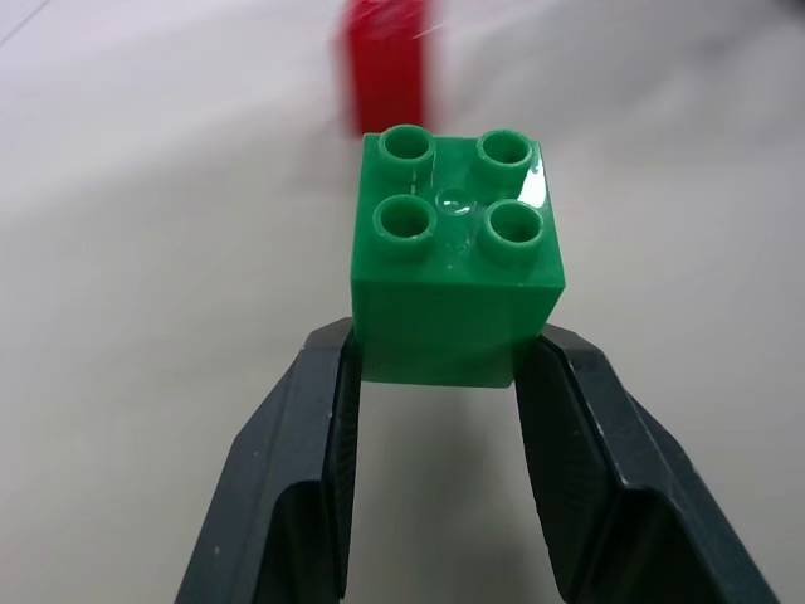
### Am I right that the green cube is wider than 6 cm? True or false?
false

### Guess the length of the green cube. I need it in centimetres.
5

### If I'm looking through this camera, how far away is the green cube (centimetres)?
8

